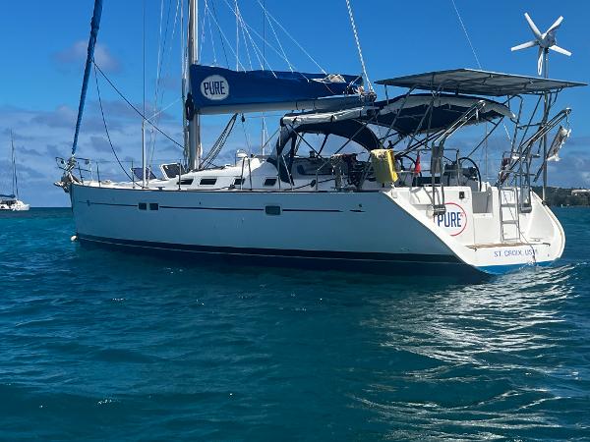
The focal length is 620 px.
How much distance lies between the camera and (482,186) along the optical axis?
12.3 metres

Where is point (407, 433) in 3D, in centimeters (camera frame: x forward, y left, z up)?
(436, -80, -151)

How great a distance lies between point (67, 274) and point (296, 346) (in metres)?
7.66

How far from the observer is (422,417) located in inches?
181

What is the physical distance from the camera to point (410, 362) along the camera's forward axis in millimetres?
5973

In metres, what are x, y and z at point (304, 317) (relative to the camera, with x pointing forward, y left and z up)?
(8.07, -0.12, -1.27)

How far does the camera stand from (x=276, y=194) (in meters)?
11.9

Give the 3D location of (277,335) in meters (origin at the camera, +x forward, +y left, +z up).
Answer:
(7.15, 0.20, -1.33)

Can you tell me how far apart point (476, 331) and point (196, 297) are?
448 centimetres

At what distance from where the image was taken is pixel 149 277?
12.0 metres

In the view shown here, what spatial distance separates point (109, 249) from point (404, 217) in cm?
882

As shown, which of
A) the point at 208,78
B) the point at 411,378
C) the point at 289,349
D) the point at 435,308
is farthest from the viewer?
the point at 208,78

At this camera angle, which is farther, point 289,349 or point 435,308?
point 435,308

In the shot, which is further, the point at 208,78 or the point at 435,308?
the point at 208,78

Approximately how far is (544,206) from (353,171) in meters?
4.30

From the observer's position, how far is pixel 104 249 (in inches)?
643

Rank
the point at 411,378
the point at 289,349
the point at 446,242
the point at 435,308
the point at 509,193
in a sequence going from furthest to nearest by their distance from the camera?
the point at 509,193, the point at 446,242, the point at 435,308, the point at 289,349, the point at 411,378

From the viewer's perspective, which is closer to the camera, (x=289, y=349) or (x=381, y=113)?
(x=289, y=349)

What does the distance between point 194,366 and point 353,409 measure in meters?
1.82

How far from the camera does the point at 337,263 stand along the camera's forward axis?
38.4ft

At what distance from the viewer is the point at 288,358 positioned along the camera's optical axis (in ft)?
20.4

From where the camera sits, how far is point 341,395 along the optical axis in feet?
16.8

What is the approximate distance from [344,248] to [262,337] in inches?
185
